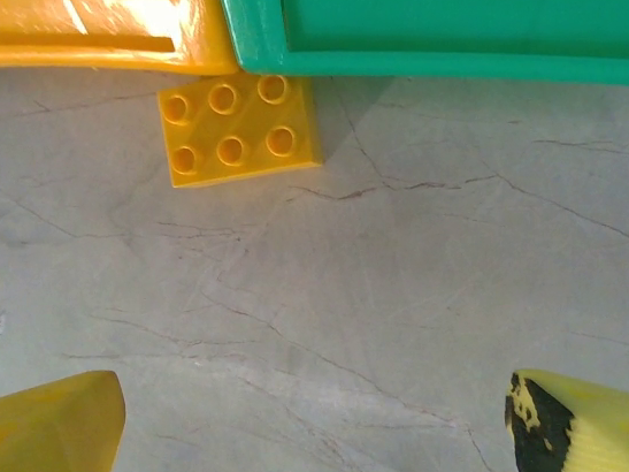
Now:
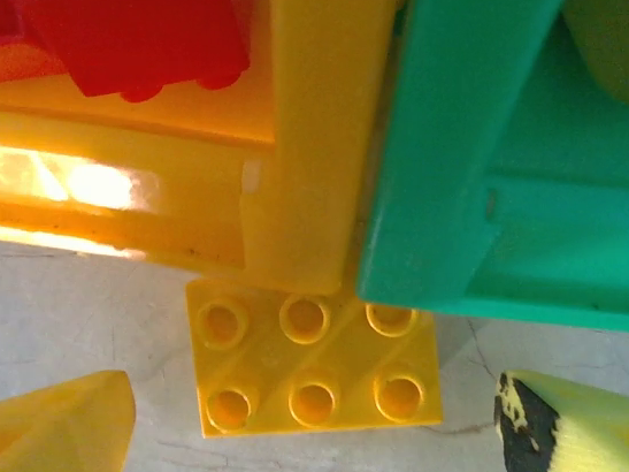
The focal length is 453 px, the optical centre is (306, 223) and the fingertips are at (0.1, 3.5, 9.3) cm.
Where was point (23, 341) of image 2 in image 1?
[71, 164]
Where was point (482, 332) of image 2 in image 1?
[358, 125]
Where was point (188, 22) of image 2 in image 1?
out of view
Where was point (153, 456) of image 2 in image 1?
[155, 232]
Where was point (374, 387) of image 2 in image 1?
[266, 137]
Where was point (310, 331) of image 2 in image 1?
[228, 107]
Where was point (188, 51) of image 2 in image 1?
out of view
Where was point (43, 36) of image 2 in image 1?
out of view
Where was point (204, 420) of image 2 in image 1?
[172, 173]
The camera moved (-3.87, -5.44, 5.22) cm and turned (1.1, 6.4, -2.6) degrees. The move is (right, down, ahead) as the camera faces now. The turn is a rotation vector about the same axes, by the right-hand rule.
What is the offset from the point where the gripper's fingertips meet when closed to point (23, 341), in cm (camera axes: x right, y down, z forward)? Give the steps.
In image 1: (71, 164)
Lens distortion: small
Without the rotation = (71, 164) rotated by (-1.1, -6.4, 2.6) degrees = (6, 157)
Parallax in y = 157 - 341 = -184 px
Pixels from centre = 157 - 223 = -66 px
Depth = (focal length × move down - pixels from centre × move ahead) / parallax = (453 × (-5.44) - (-66) × 5.22) / (-184) = (-2464.32 - (-344.52)) / (-184) = -2119.8 / (-184) = 11.5 cm
Right of the camera = (x - centre x) × depth / focal length = (23 - 306) × 11.5 / 453 = -7.2 cm
Down from the camera = (y - centre y) × depth / focal length = (341 - 223) × 11.5 / 453 = 3.0 cm
From the fingertips = (right, down, depth) - fingertips = (-7.2, 3.0, 11.5) - (0.1, 3.5, 9.3) = (-7.3, -0.5, 2.2) cm
If I closed now, would that point be between the fingertips? no
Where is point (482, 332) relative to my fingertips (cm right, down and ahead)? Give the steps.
In image 1: (358, 125)
Lens distortion: small
Without the rotation = (358, 125) rotated by (-1.1, -6.4, 2.6) degrees = (311, 136)
Parallax in y = 136 - 332 = -196 px
Pixels from centre = 136 - 223 = -87 px
Depth = (focal length × move down - pixels from centre × move ahead) / parallax = (453 × (-5.44) - (-87) × 5.22) / (-196) = (-2464.32 - (-454.14)) / (-196) = -2010.18 / (-196) = 10.3 cm
Right of the camera = (x - centre x) × depth / focal length = (482 - 306) × 10.3 / 453 = 4.0 cm
Down from the camera = (y - centre y) × depth / focal length = (332 - 223) × 10.3 / 453 = 2.5 cm
From the fingertips = (right, down, depth) - fingertips = (4.0, 2.5, 10.3) - (0.1, 3.5, 9.3) = (3.9, -1.0, 1.0) cm
If I closed now, would that point be between the fingertips? maybe
